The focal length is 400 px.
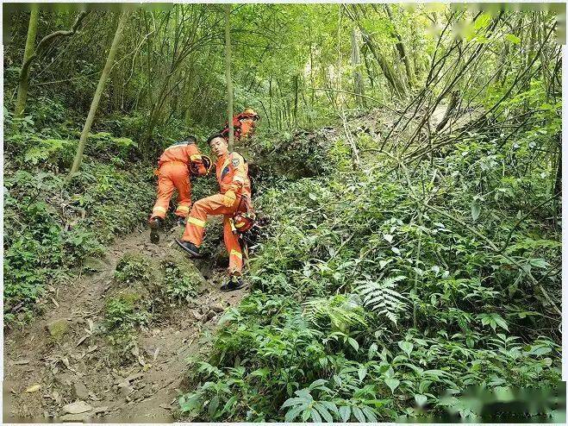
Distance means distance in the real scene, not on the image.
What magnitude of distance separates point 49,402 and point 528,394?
149 inches

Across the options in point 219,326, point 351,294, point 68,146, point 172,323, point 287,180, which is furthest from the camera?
point 287,180

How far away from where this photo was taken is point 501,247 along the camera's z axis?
353 cm

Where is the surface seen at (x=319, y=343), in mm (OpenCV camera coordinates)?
(257, 949, 2873)

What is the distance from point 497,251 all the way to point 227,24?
5040mm

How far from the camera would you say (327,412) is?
2271 mm

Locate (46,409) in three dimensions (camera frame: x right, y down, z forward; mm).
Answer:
(-2088, 1728, 3485)

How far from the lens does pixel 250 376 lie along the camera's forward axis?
10.0ft

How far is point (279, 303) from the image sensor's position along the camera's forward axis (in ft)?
11.8

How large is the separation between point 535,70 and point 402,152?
1.75 metres

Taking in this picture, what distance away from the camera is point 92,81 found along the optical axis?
842 centimetres

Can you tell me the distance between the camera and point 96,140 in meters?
7.63

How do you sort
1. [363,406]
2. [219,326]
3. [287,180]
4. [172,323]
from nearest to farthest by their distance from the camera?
[363,406] < [219,326] < [172,323] < [287,180]

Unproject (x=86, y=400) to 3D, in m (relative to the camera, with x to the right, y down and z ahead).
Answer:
(-1.80, 1.71, 3.60)

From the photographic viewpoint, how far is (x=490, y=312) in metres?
3.25

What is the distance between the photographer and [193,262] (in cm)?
608

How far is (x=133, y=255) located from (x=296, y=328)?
302 cm

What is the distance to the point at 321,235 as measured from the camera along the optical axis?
4.54m

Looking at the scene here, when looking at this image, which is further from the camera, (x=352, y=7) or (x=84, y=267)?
(x=352, y=7)

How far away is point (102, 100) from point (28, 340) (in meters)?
6.16

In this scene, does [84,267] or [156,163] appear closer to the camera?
[84,267]

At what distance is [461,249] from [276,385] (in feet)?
6.59
